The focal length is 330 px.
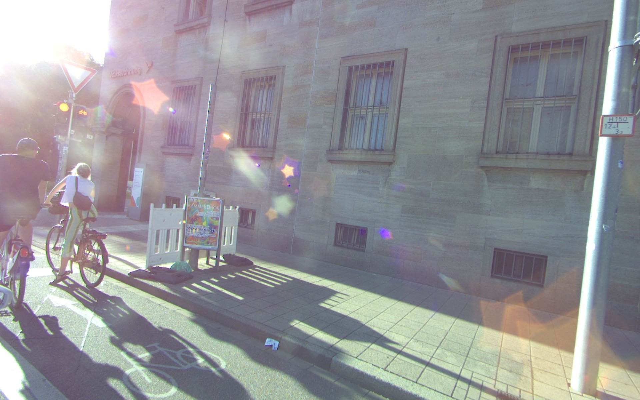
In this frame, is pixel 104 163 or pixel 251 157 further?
pixel 104 163

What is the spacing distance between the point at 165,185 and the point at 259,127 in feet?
14.6

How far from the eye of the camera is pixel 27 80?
33.5 m

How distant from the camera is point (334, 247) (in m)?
7.74

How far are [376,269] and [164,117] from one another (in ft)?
30.0

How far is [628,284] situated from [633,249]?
52 centimetres

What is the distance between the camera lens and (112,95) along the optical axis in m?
13.5

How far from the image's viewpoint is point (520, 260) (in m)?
5.99

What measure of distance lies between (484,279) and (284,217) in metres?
4.78

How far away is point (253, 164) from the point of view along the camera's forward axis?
364 inches

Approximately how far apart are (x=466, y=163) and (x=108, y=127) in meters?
13.8

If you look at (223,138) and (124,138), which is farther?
(124,138)

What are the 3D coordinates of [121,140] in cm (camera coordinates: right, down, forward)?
(-858, -284, 1410)

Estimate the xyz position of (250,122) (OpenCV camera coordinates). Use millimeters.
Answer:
(-2108, -2464, 9788)

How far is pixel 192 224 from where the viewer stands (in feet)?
18.9

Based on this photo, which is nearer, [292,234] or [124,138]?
[292,234]

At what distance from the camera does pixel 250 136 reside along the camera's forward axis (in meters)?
9.35

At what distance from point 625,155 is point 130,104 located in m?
15.7

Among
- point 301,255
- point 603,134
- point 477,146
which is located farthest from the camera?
point 301,255

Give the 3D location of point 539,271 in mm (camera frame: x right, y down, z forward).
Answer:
(3856, 1070, 5817)

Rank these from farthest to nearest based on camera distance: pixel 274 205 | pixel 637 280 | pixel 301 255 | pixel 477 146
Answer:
pixel 274 205 → pixel 301 255 → pixel 477 146 → pixel 637 280

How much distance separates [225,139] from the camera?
9.85 metres

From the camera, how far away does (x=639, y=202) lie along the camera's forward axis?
5019mm
